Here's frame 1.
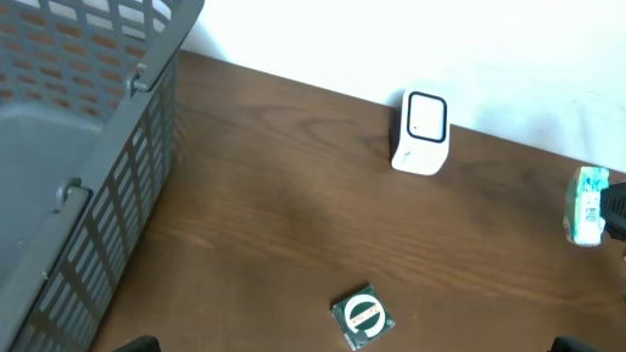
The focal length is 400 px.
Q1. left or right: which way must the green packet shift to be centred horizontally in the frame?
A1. left

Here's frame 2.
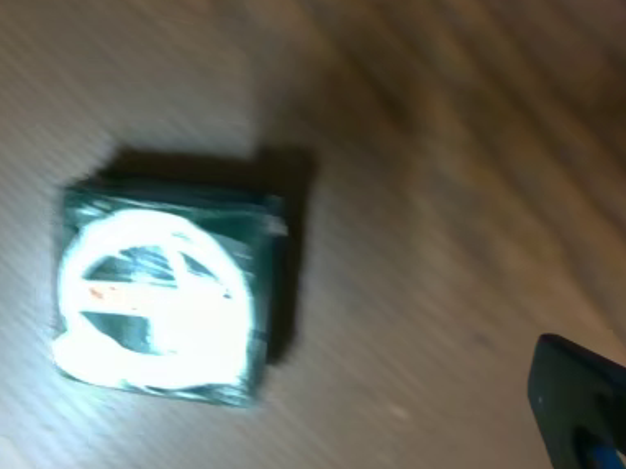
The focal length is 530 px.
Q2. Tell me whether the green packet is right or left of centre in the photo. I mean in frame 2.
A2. left

